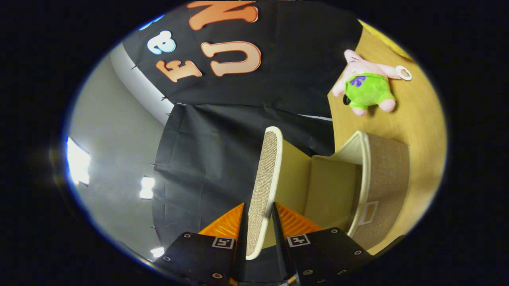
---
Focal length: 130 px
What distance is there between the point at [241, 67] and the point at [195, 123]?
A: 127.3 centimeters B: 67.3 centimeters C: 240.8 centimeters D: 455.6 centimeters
B
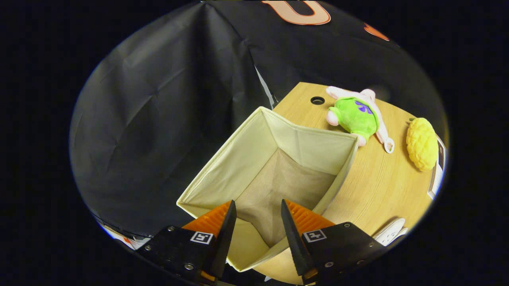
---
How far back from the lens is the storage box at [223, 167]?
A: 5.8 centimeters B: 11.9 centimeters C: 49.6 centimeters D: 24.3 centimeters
D
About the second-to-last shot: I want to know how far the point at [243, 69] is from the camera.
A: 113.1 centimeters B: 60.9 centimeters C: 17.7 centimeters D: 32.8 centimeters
B
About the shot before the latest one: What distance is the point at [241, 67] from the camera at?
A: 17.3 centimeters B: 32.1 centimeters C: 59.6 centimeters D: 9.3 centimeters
C
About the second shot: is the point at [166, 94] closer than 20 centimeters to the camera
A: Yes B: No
B
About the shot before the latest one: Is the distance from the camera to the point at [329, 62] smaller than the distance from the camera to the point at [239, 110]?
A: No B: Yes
B
